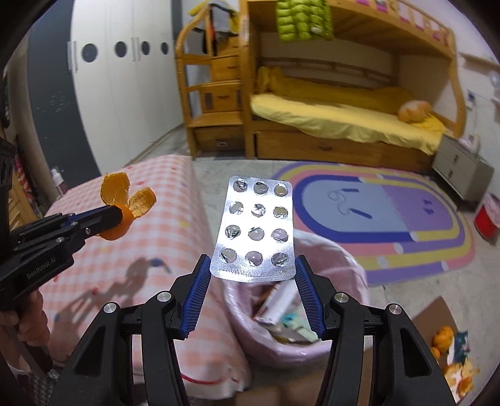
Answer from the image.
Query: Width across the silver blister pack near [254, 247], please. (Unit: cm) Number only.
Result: 5.7
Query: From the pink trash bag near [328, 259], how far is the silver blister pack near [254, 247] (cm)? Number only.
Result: 33.4
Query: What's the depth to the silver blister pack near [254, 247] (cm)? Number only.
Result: 14.1
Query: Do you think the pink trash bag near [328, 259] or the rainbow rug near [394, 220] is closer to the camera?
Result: pink trash bag
